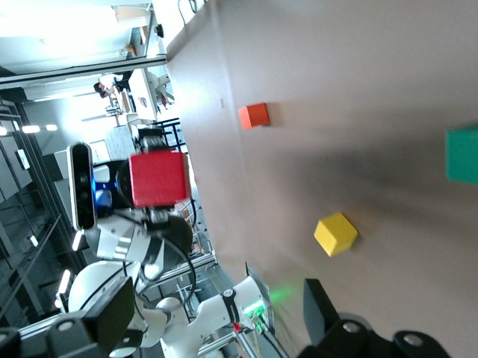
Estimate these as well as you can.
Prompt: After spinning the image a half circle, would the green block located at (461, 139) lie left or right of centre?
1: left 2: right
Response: 1: left

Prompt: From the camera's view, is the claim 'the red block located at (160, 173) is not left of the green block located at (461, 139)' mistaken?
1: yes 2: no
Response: 1: yes

